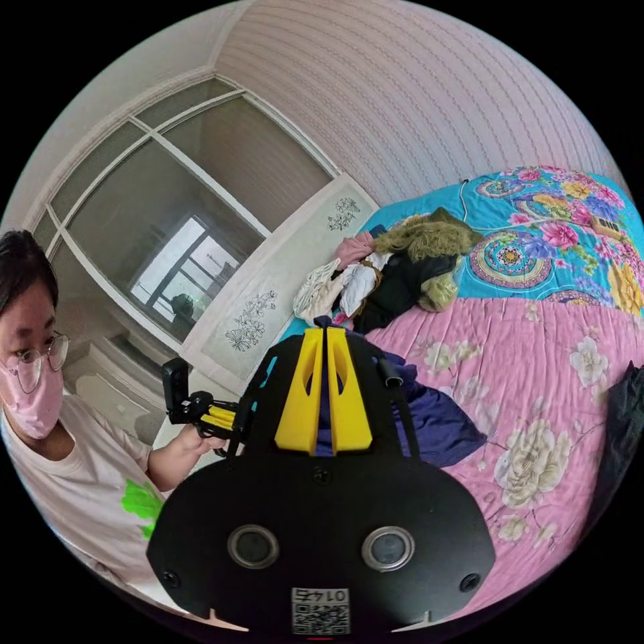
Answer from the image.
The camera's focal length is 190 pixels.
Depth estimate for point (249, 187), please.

122 cm

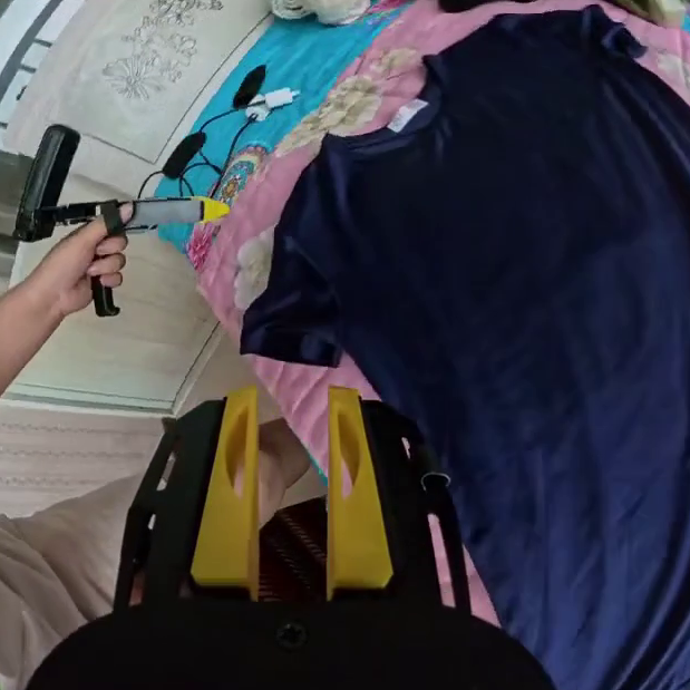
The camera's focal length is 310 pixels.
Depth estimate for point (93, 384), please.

115 cm

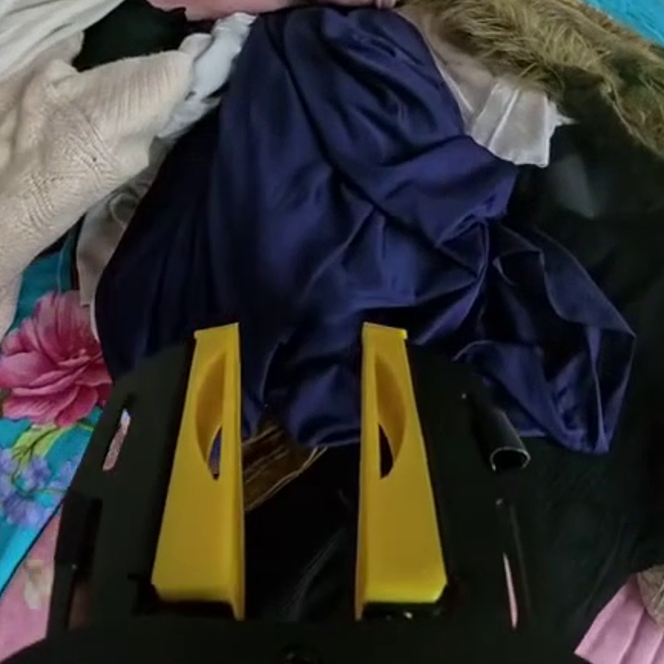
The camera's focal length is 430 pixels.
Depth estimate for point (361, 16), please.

31 cm

